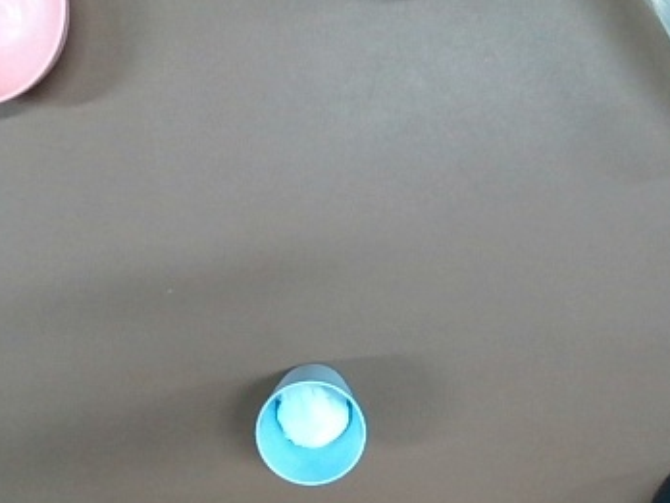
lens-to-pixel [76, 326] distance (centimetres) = 58.1
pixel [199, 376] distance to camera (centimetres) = 58.6
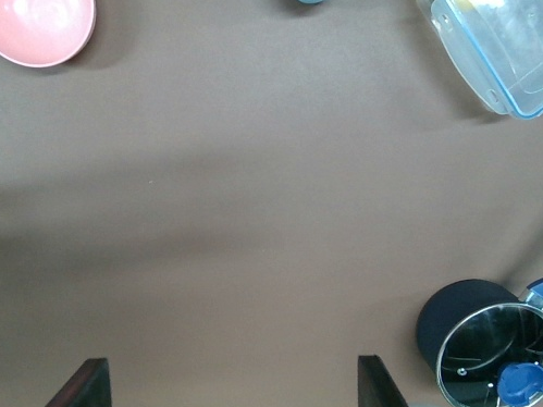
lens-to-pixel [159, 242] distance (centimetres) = 57.3
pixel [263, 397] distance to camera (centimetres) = 64.2
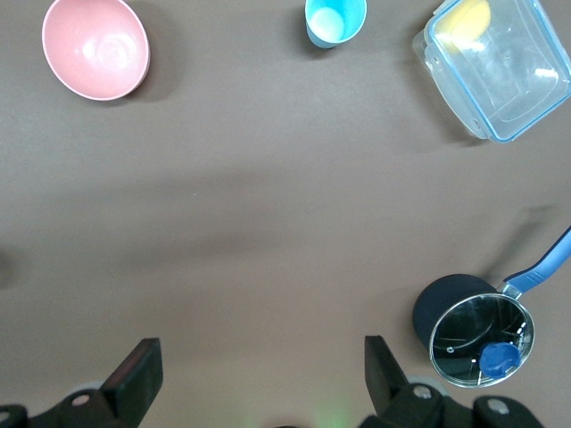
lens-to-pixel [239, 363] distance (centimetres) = 63.7
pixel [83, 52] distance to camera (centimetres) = 48.5
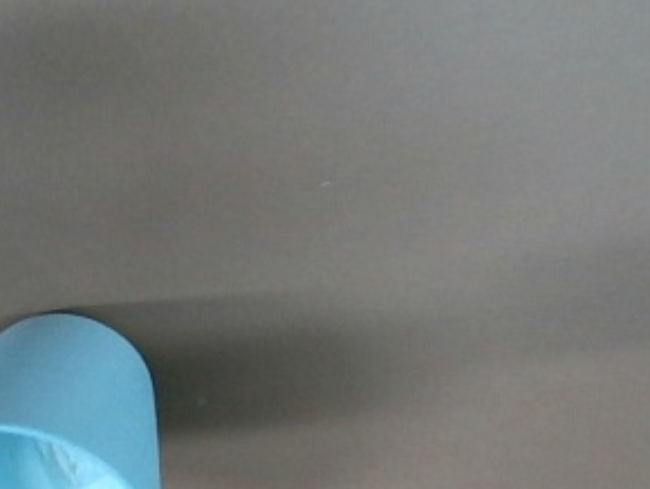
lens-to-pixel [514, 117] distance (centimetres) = 25.3
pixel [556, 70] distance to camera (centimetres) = 25.0
